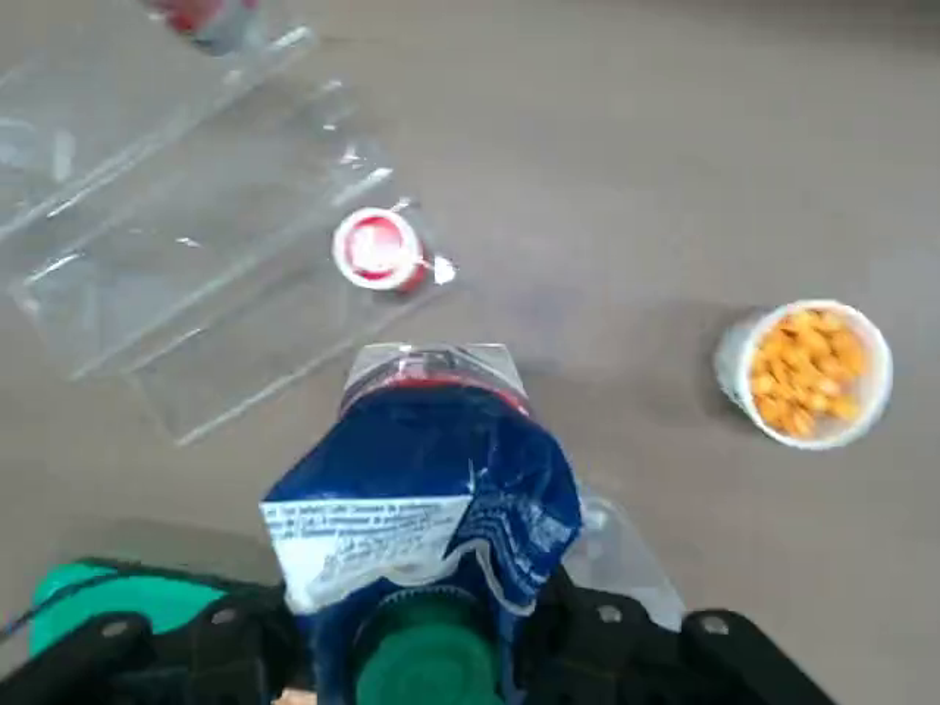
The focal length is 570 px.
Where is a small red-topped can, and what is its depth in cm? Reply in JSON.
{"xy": [378, 247], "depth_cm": 38.9}
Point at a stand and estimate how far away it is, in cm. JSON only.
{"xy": [190, 294], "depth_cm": 50.4}
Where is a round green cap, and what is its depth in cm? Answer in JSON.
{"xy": [426, 652], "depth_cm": 9.4}
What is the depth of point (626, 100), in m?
0.482
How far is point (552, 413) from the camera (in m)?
0.514
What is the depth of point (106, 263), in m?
0.502
